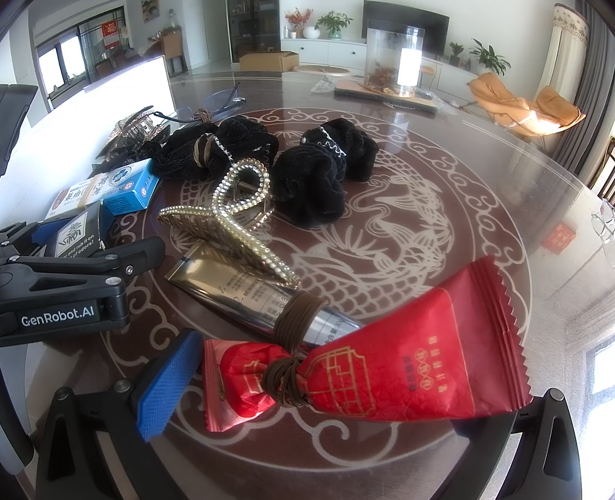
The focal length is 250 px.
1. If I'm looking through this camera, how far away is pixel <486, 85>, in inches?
47.7 in.
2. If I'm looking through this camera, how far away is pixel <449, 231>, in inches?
6.2 in.
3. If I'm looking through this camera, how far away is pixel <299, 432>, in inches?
3.4 in.
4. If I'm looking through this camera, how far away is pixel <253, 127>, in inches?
6.5 in.
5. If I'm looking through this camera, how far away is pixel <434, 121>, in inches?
11.1 in.
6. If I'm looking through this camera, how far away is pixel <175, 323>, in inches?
4.6 in.
